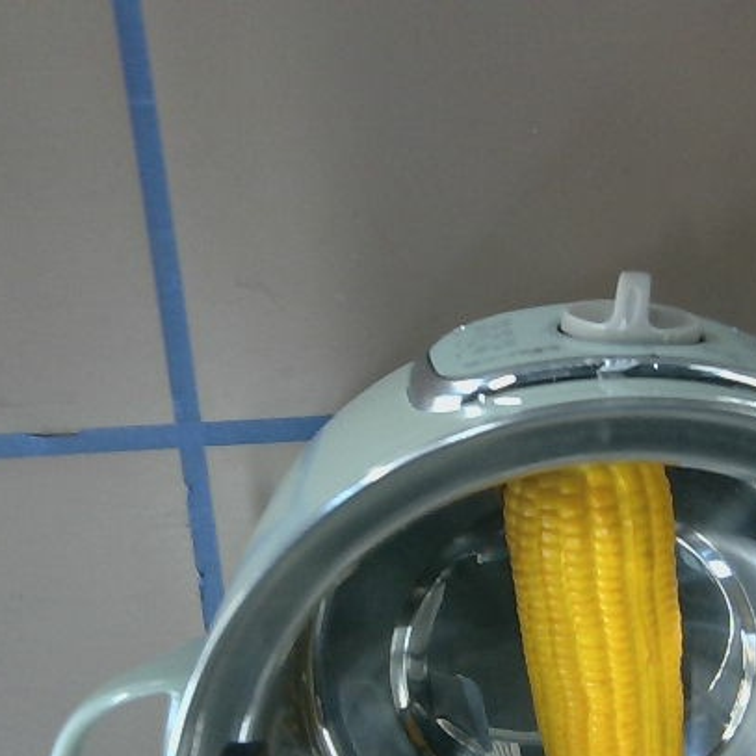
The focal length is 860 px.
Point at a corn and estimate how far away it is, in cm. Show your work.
Position in the image: (591, 530)
Edge pixels: (530, 684), (680, 673)
Size in pixels = √((680 - 530)² + (684 - 673)²) = 150 px
Actual size ≈ 4.4 cm
Distance = focal length × actual size / size in pixels = 860 × 4.4 / 150 = 25.2 cm
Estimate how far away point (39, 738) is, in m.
0.355
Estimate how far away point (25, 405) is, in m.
0.318
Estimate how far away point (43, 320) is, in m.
0.310
